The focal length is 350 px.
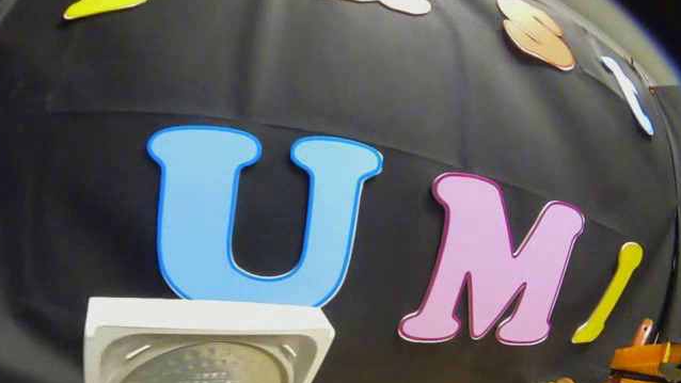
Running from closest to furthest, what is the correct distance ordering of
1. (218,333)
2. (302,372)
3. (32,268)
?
(218,333), (302,372), (32,268)

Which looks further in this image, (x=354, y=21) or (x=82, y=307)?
(x=354, y=21)

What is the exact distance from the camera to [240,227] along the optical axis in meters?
0.477

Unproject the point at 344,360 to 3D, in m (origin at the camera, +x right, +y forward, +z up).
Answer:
(0.023, 0.501, -0.307)

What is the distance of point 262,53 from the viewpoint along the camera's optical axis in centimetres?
50.8

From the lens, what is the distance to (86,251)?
423 millimetres

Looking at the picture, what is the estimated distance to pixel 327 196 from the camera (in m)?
0.501

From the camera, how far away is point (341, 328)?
0.499 meters

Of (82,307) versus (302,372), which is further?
(82,307)

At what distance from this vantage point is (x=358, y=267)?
1.659 ft

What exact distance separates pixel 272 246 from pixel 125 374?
301 mm

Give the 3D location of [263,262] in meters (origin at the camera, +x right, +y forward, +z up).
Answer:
(-0.113, 0.480, -0.119)

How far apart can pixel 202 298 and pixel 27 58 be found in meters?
0.638

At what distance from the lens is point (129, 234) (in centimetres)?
44.0

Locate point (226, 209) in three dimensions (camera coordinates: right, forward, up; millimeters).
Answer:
(-163, 472, -28)

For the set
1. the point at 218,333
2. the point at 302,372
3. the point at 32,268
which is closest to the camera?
the point at 218,333

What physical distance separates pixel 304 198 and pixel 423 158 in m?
0.203

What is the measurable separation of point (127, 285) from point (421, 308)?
1.573 ft

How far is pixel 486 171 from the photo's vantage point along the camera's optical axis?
543 mm

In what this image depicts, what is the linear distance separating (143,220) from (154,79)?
264mm

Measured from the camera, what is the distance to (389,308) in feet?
1.684

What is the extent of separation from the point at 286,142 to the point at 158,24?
341mm
